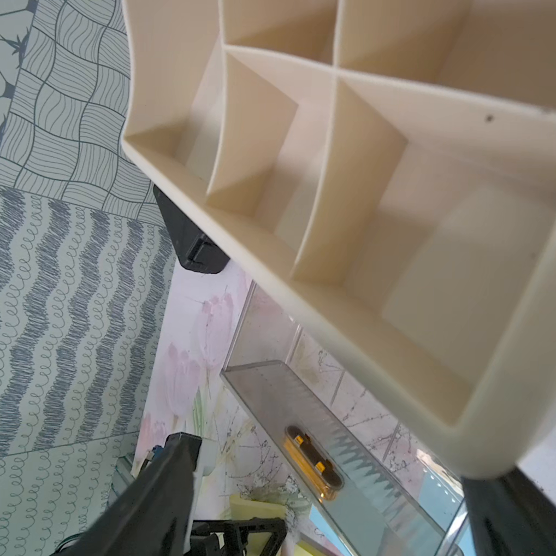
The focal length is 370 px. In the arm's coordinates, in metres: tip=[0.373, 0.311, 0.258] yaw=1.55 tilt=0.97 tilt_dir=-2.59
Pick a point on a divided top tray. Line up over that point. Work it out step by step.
Divided top tray: at (440, 118)
Spot straight below the gripper: (525, 404)
Offset right in the image ≈ 0.043 m, ignoring height (the point only appears left of the landing spot because of the viewpoint)
Offset up in the image ≈ 0.067 m
Image right, in the arm's axes = (cos(yaw), sin(yaw)) = (cos(1.55), sin(1.55)) = (0.021, 1.000)
Image up, in the arm's axes = (-sin(yaw), cos(yaw)) = (-1.000, 0.021)
Move = offset right · image right + offset up · image up = 0.043 · (0.021, 1.000) + 0.067 · (-1.000, 0.021) = (-0.066, 0.044) m
Goal = tip + move = (0.373, 0.311) + (-0.066, 0.044) = (0.307, 0.355) m
Length of the move = √((-0.066)² + 0.044²) = 0.079 m
Lined up before moving (within 0.02 m)? 0.079 ≥ 0.02, so no
